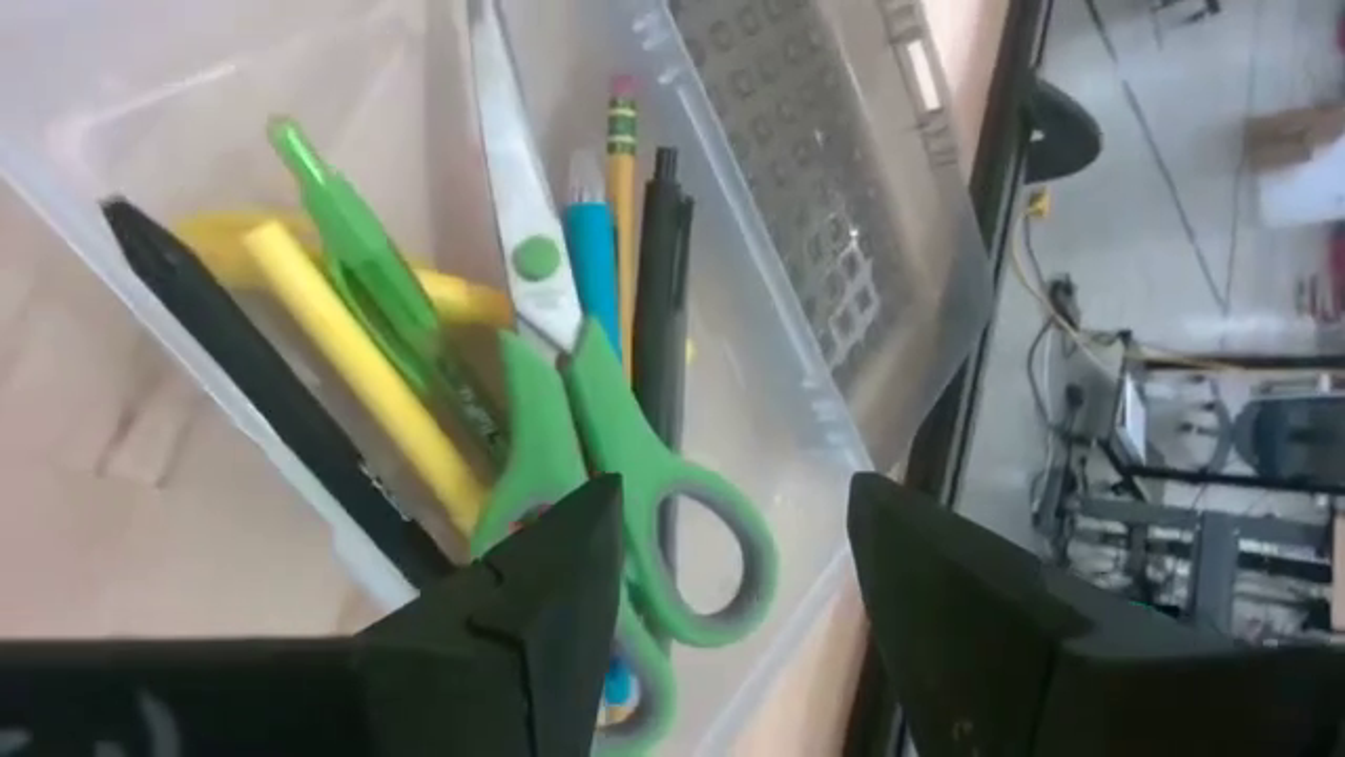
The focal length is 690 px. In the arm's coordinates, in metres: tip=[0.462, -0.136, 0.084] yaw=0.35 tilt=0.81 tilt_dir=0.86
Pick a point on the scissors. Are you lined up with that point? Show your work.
Scissors: at (581, 432)
Where the gripper would land if lowered straight down: (544, 466)
Gap right in the picture ≈ 0.010 m
Gap up in the picture ≈ 0.007 m
Picture right, in the arm's axes = (cos(yaw), sin(yaw)) = (cos(0.35), sin(0.35)) = (0.939, 0.343)
Picture up, in the arm's axes = (-sin(yaw), cos(yaw)) = (-0.343, 0.939)
Move = gap right × picture right + gap up × picture up = 0.010 × (0.939, 0.343) + 0.007 × (-0.343, 0.939) = (0.007, 0.010) m
Goal = tip + move = (0.462, -0.136) + (0.007, 0.010) = (0.469, -0.126) m
Length of the move = √(0.007² + 0.010²) = 0.012 m
Lined up (within 0.02 m)? 0.012 < 0.02, so yes
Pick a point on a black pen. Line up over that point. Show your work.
Black pen: at (160, 259)
Where the gripper would land if lowered straight down: (544, 466)
Gap right in the picture ≈ -0.068 m
Gap up in the picture ≈ 0.040 m
Picture right, in the arm's axes = (cos(yaw), sin(yaw)) = (cos(0.35), sin(0.35)) = (0.939, 0.343)
Picture up, in the arm's axes = (-sin(yaw), cos(yaw)) = (-0.343, 0.939)
Move = gap right × picture right + gap up × picture up = -0.068 × (0.939, 0.343) + 0.040 × (-0.343, 0.939) = (-0.078, 0.014) m
Goal = tip + move = (0.462, -0.136) + (-0.078, 0.014) = (0.384, -0.122) m
Length of the move = √((-0.078)² + 0.014²) = 0.079 m
Already lined up (within 0.02 m)? 0.079 ≥ 0.02, so no
